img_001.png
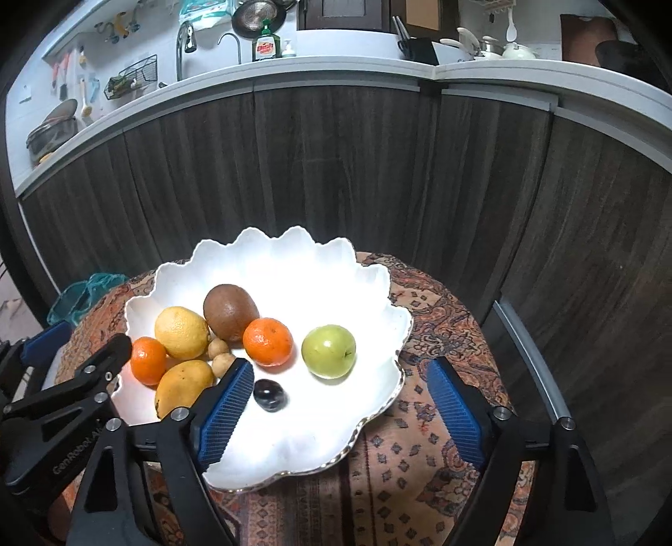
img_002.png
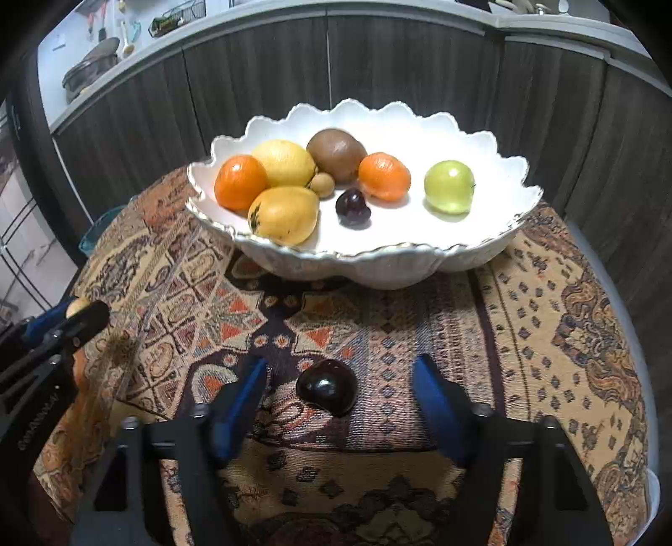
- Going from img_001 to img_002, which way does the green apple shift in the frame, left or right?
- right
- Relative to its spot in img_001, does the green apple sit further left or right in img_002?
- right
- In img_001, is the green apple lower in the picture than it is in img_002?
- yes
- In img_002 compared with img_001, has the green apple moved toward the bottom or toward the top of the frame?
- toward the top
